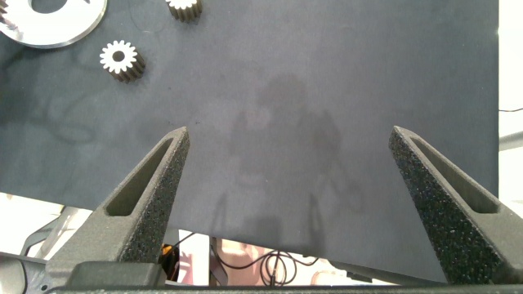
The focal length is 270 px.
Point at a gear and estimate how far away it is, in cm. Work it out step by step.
Pixel: (122, 61)
Opposite edges: (111, 73), (135, 49)
Apparent size = sqrt((135 - 111)**2 + (73 - 49)**2) = 34 px
Real size ~ 3.9 cm
Distance = focal length * real size / apparent size = 270 * 3.9 / 34 = 31.0 cm
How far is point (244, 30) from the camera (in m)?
0.35
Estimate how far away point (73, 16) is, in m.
0.33
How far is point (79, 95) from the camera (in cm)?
31.9
